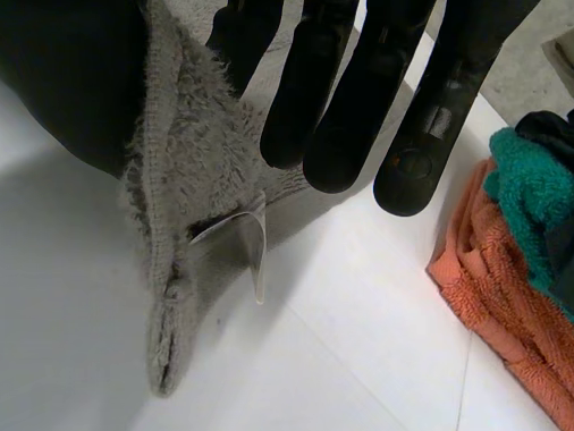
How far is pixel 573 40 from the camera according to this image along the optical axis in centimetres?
26.5

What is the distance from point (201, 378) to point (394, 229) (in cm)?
16.4

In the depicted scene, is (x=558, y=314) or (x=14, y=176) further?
(x=558, y=314)

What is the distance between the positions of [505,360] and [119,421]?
0.761 feet

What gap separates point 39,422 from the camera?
0.116m

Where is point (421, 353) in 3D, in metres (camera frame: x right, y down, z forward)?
(0.068, 0.070, 0.233)

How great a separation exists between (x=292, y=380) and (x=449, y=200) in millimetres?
229

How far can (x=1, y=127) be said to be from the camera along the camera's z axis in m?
0.149

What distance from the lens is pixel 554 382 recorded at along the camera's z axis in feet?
0.873

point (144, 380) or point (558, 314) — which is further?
point (558, 314)

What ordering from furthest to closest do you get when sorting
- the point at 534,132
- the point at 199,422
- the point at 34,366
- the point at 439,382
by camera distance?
the point at 534,132, the point at 439,382, the point at 199,422, the point at 34,366

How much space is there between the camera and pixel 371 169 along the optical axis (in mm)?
297

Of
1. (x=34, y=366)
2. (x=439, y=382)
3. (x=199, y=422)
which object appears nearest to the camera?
(x=34, y=366)

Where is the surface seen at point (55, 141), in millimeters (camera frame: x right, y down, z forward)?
(-86, -27, 160)

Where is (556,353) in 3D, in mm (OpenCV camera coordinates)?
(151, 77, 259)

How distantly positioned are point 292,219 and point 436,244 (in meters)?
0.125

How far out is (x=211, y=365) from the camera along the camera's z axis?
0.156 meters

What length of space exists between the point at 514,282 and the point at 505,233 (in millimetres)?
29

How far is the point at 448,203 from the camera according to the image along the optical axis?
0.347 m

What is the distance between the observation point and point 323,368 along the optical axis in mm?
187

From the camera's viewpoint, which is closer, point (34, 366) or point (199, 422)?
point (34, 366)

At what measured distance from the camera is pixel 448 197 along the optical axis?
1.156 feet

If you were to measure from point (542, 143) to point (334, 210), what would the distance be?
15.2cm
